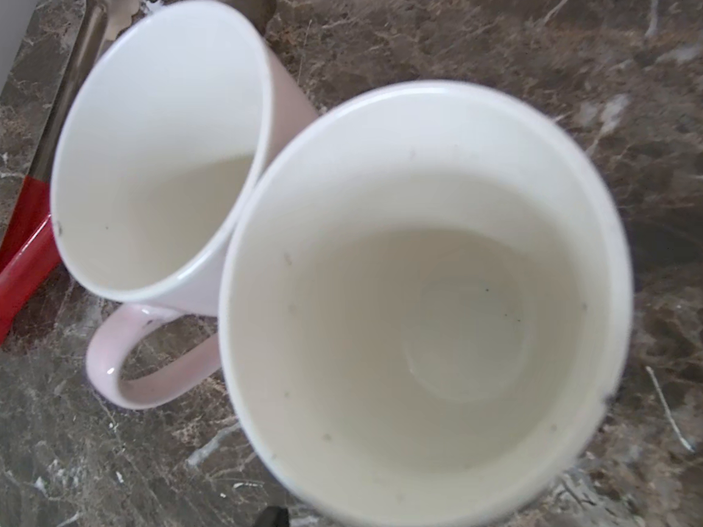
Pushing a blind up over this picture from the bottom, which disappears first: the mug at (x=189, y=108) or the handle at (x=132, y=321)?
The handle

Would someone who claims the mug lies left of the image centre be mistaken?
No

